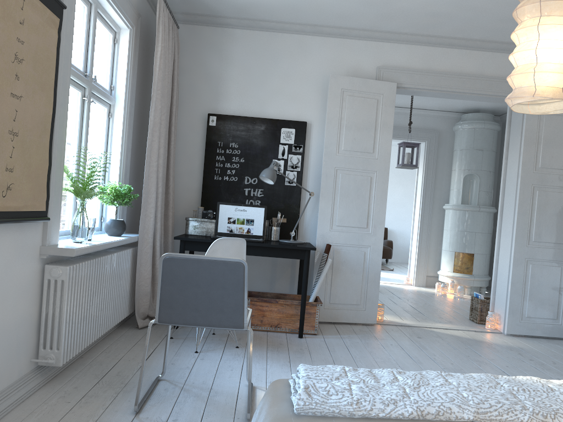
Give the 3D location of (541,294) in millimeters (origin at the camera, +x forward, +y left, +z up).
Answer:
(4739, -2531, -728)

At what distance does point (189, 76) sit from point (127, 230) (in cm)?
162

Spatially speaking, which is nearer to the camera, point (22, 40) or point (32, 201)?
point (22, 40)

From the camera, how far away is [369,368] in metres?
3.37

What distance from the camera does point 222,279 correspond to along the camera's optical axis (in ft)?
7.74

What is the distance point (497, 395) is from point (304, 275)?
2.78 m

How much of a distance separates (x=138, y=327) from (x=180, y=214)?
4.02 ft

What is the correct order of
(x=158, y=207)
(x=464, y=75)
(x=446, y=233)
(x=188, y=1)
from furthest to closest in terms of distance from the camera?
(x=446, y=233) → (x=464, y=75) → (x=188, y=1) → (x=158, y=207)

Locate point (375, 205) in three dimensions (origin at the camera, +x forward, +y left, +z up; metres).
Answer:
(4.67, -0.90, 0.14)

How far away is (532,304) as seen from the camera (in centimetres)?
474

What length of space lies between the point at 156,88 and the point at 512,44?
11.0ft

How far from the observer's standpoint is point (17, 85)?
2.15m

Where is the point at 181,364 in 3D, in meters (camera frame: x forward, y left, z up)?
(3.14, 0.64, -0.93)

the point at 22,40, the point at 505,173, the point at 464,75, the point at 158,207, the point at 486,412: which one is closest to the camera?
the point at 486,412

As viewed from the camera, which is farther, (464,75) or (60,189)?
(464,75)

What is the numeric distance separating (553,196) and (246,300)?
12.1 ft

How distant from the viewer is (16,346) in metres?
2.41

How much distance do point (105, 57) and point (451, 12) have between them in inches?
112

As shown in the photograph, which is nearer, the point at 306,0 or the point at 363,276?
the point at 306,0

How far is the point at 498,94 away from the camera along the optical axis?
474 centimetres

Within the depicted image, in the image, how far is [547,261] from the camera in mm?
4733

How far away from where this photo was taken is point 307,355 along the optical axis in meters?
3.57

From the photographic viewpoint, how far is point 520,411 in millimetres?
1202
